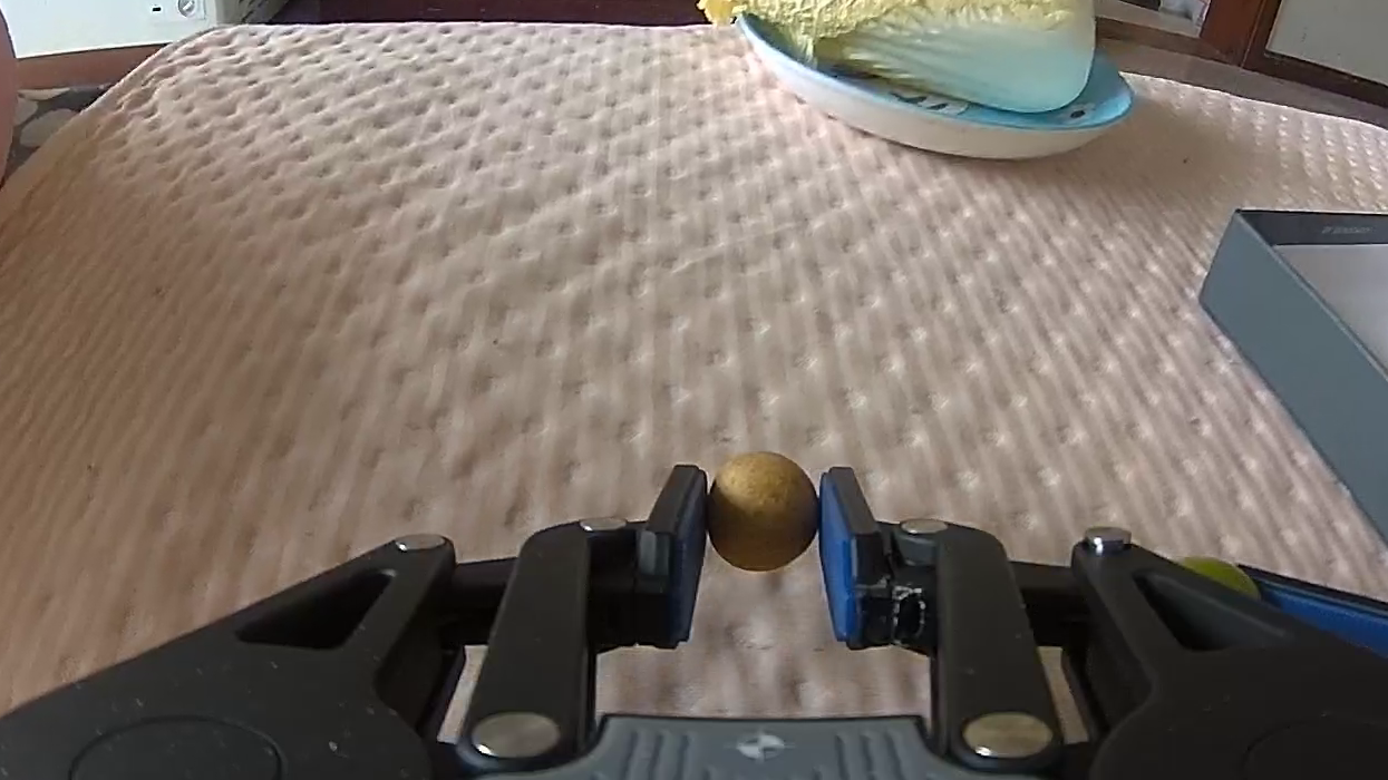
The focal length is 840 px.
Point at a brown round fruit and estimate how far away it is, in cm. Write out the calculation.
Location: (764, 526)
Opposite edges: (762, 451), (762, 572)
Size in pixels = 572 − 451 = 121 px
Actual size ≈ 2.1 cm
Distance = focal length × actual size ÷ size in pixels = 840 × 2.1 ÷ 121 = 14.6 cm
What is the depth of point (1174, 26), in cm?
256.3
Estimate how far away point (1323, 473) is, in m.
0.227
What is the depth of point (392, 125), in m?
0.323
